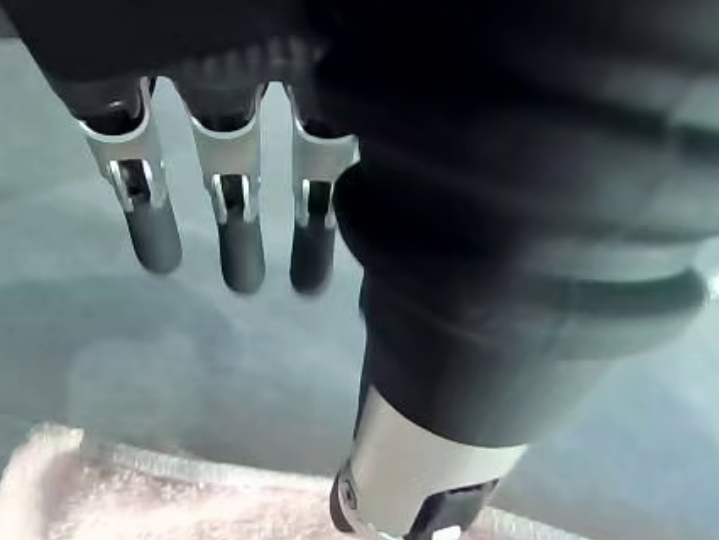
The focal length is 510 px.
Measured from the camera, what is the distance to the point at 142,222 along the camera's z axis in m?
0.18

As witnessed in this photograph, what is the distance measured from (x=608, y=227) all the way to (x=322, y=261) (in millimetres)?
124

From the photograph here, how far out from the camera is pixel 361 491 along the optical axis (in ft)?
0.35

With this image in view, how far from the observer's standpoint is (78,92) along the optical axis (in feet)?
0.30

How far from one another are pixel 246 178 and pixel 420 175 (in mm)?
110

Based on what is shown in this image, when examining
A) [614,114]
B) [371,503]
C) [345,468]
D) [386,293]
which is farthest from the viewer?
[345,468]

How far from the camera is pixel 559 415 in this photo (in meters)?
0.08

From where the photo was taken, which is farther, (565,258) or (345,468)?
(345,468)

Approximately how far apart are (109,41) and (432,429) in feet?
0.23

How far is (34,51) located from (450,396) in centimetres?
7.6

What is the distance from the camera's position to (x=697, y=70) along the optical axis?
0.145 ft

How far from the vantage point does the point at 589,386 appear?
0.07m

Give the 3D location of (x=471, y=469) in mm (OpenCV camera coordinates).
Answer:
(20, 35, 88)

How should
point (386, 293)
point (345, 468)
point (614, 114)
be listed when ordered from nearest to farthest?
point (614, 114)
point (386, 293)
point (345, 468)

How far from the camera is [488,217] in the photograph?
57 mm

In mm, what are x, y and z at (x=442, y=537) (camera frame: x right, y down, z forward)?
(18, 59, 108)

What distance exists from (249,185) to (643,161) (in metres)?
0.13

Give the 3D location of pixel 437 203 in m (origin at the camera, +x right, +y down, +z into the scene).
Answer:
(0.009, -0.007, 0.060)

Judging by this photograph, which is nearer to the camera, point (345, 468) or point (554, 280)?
point (554, 280)

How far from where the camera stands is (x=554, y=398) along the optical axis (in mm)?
74

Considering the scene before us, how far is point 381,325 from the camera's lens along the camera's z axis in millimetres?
77

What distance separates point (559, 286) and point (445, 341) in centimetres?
1.6
